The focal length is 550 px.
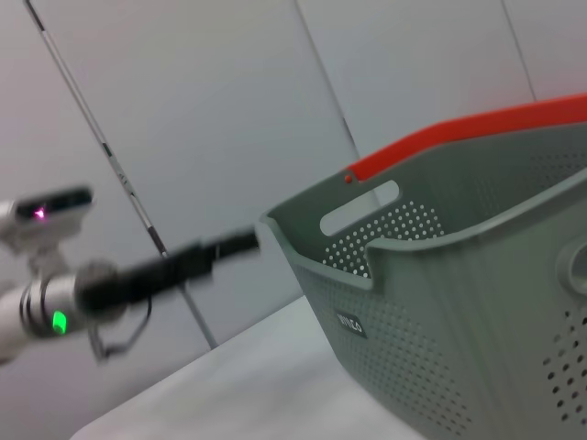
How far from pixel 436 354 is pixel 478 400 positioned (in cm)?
3.7

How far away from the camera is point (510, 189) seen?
1.972ft

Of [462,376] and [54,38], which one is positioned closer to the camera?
[462,376]

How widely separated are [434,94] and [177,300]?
1.593ft

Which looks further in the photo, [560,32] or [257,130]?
[257,130]

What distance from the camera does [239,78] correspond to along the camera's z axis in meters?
0.866

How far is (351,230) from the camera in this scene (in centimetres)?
66.7

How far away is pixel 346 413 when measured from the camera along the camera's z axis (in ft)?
1.826

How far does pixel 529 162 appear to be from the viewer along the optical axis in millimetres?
562

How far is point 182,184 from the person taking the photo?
33.52 inches

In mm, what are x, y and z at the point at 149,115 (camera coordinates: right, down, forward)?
(-221, -157, 825)

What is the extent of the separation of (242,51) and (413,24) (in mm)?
281

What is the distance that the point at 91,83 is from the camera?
0.794 m

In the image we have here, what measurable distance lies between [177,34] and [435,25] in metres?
0.379

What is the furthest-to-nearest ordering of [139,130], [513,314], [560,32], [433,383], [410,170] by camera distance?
[139,130], [410,170], [560,32], [433,383], [513,314]

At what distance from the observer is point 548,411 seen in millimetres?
347

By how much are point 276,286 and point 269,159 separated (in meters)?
0.210

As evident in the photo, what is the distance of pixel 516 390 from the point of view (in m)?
0.341

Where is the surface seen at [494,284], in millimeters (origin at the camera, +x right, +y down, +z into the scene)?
(111, 36, 317)

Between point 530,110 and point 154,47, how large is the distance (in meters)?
0.537

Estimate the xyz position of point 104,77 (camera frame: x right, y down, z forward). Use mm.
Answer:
(-278, -206, 799)

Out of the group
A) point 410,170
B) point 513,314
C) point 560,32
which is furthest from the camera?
point 410,170

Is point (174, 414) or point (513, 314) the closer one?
point (513, 314)
